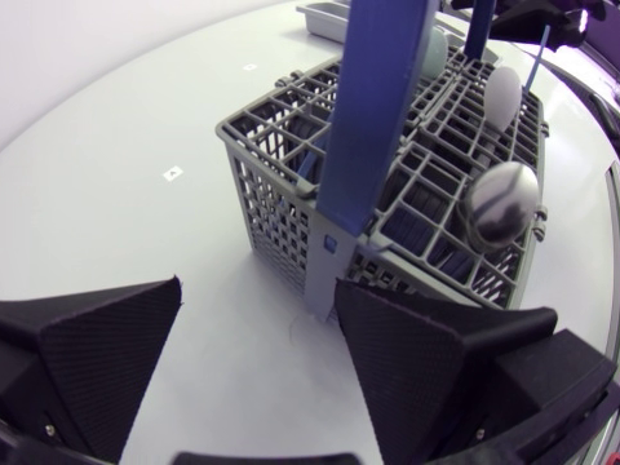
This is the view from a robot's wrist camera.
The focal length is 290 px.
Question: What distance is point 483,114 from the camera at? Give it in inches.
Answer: The camera is 5.6in from point 483,114.

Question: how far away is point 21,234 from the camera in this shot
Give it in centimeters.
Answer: Estimated at 21.2cm.

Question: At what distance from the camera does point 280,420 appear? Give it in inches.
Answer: That's 6.3in.

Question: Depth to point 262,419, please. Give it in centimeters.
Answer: Depth: 16.1cm.

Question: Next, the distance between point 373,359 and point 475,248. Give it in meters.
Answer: About 0.052m apart.

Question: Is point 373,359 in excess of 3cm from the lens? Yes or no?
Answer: Yes

